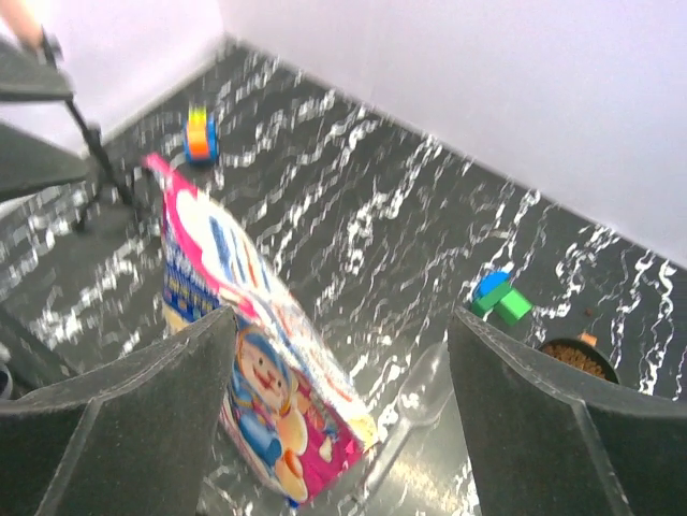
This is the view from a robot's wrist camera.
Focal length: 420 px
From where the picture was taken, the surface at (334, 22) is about 78.8 centimetres away.
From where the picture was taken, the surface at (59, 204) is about 71.4 centimetres away.
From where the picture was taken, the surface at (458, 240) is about 72.6 centimetres away.
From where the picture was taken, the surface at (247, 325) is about 37.4 centimetres away.
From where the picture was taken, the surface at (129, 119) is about 82.3 centimetres away.
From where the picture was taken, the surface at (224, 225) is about 42.5 centimetres away.
